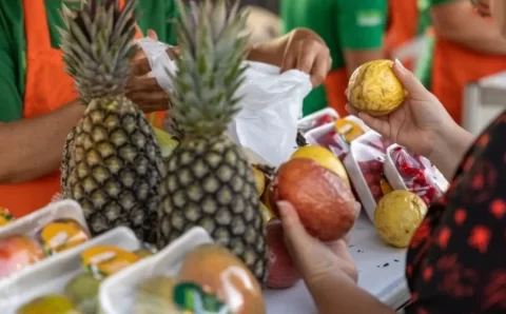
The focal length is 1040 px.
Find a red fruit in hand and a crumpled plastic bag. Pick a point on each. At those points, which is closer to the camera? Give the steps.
Red fruit in hand: pixel (315, 198), depth: about 127.6 cm
Crumpled plastic bag: pixel (256, 103), depth: about 152.9 cm
Depths: 127.6 < 152.9
Closer to the camera: red fruit in hand
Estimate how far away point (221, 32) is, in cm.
119.5
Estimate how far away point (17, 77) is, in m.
1.641
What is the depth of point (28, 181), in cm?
165.8
